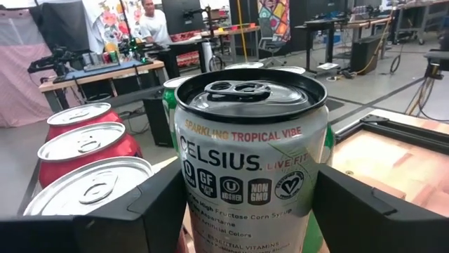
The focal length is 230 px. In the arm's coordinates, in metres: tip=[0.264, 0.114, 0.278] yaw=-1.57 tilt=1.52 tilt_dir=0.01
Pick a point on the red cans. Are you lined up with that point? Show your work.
Red cans: pixel (83, 143)
Going straight down, the gripper lands at: (247, 168)
Error right in the image ≈ -0.105 m
Error up in the image ≈ 0.038 m
Image right, in the arm's axes = (cos(yaw), sin(yaw)) = (cos(-1.57), sin(-1.57)) = (0.001, -1.000)
Image up, in the arm's axes = (-sin(yaw), cos(yaw)) = (1.000, 0.001)
Move = error right × image right + error up × image up = -0.105 × (0.001, -1.000) + 0.038 × (1.000, 0.001) = (0.038, 0.105) m
Target = tip + move = (0.264, 0.114) + (0.038, 0.105) = (0.302, 0.219) m
Length of the move = √(0.038² + 0.105²) = 0.112 m
Lined up (within 0.02 m)? 0.112 ≥ 0.02, so no
